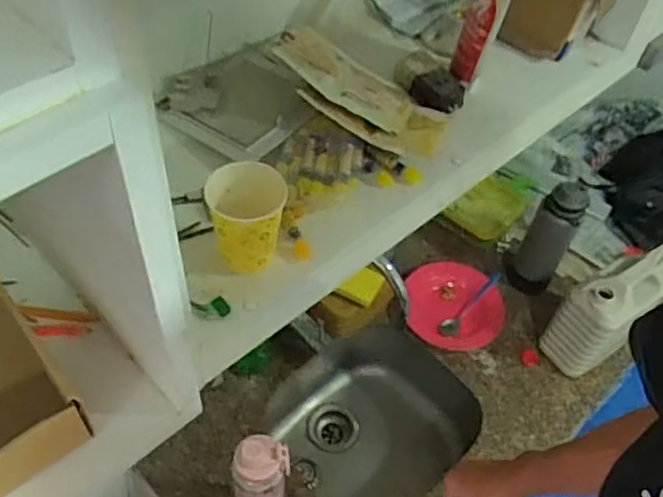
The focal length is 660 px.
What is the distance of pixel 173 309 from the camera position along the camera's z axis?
467 mm

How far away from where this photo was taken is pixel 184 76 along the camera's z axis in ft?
2.55

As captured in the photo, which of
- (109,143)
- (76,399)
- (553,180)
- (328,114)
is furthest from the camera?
(553,180)

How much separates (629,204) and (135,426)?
55.47 inches

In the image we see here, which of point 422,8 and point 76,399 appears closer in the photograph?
point 76,399

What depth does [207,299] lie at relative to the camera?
24.19 inches

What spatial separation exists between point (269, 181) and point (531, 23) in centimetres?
50.0

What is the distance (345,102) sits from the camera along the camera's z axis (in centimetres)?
73.8

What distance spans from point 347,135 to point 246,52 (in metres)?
0.19

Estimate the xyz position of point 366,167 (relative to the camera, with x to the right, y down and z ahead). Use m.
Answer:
(0.038, -0.088, 0.723)

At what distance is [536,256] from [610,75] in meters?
0.61

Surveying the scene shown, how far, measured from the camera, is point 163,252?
432mm

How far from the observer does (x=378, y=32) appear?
88.9 centimetres

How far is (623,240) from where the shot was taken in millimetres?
1537

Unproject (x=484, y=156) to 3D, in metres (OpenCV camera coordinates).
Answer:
(0.183, -0.111, 0.797)

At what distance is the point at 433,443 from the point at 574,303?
0.52 metres

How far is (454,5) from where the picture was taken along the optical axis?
3.067 ft

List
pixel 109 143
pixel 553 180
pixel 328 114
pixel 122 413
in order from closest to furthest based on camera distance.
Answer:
pixel 109 143, pixel 122 413, pixel 328 114, pixel 553 180

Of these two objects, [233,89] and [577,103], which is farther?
[577,103]

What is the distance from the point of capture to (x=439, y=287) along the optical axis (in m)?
1.48

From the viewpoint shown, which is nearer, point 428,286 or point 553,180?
point 428,286

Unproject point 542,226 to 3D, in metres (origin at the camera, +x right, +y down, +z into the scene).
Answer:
(0.479, -0.048, 1.500)

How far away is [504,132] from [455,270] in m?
0.72
